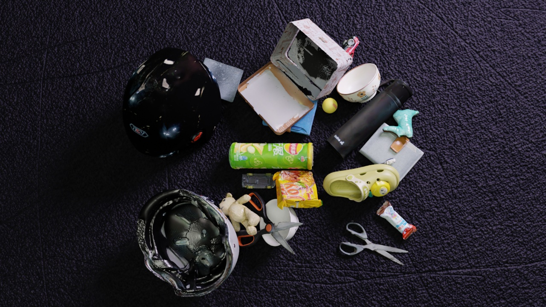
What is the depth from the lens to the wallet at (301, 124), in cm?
105.2
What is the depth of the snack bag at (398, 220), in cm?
100.1
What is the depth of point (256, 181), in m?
1.031
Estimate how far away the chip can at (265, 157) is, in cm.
103.1
